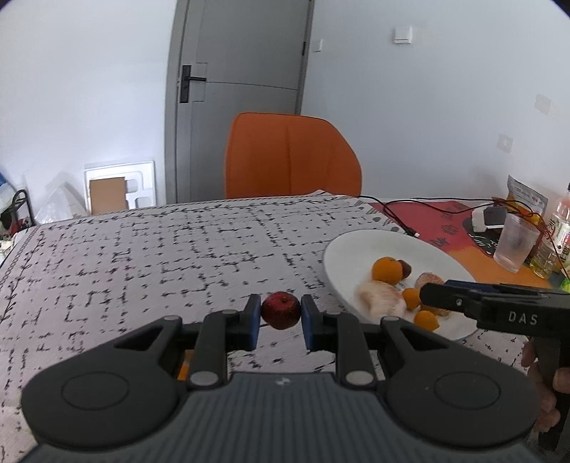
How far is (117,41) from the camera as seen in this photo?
96.1cm

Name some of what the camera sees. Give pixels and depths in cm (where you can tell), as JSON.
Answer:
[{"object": "orange chair", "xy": [290, 156], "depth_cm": 79.8}, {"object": "small dark red apple", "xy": [280, 310], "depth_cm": 12.8}, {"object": "white plate", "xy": [342, 260], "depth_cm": 30.8}, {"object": "glass", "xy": [515, 245]}]

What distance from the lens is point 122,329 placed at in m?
0.20

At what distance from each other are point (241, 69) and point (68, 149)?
116.9 centimetres

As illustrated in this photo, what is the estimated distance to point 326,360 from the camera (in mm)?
209

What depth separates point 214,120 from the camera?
1465 mm

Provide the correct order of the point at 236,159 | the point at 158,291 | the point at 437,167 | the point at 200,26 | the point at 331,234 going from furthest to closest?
the point at 200,26, the point at 437,167, the point at 236,159, the point at 331,234, the point at 158,291

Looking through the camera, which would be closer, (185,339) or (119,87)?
(185,339)

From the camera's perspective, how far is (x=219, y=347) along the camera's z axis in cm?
7.4

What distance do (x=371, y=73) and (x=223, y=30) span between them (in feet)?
2.98

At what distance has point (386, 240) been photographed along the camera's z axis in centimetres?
35.2

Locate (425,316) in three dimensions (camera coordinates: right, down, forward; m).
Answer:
(0.144, 0.079, 0.233)

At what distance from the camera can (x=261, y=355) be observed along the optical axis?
20.8 centimetres

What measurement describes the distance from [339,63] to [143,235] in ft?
4.60

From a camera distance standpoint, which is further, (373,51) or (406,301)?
(373,51)

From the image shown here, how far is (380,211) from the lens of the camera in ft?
1.76

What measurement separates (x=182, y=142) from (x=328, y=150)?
1016 mm

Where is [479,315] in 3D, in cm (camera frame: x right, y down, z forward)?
(12.7, 5.0, 13.1)
